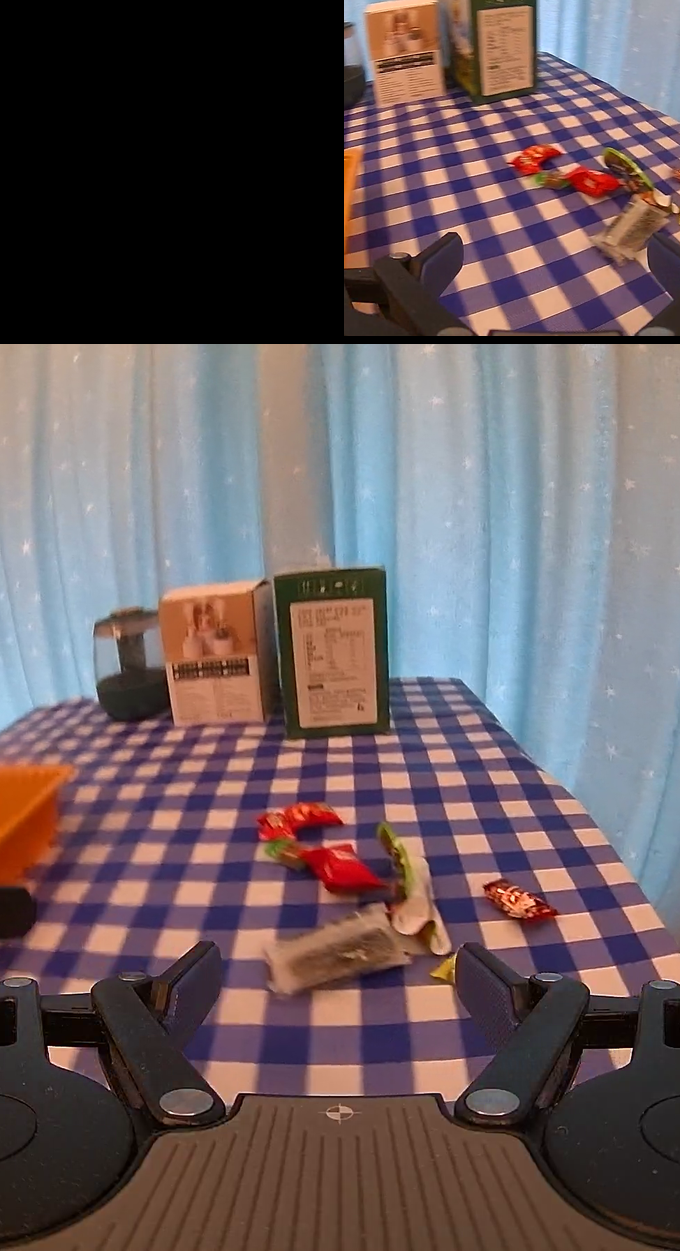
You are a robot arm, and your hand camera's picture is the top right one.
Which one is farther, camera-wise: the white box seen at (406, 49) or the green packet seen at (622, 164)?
The white box sits farther back.

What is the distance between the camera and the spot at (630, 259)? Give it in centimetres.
Looks like 30.0 centimetres.

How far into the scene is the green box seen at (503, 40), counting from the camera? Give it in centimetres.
54.9 centimetres, roughly.

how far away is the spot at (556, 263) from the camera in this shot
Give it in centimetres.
Depth: 31.8 centimetres.

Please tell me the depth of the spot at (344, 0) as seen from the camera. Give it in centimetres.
Roughly 74.4 centimetres.

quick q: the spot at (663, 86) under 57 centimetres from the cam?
No

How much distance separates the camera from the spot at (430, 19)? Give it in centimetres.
Its depth is about 55.8 centimetres.

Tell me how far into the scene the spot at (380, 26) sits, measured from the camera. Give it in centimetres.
The depth is 53.8 centimetres.

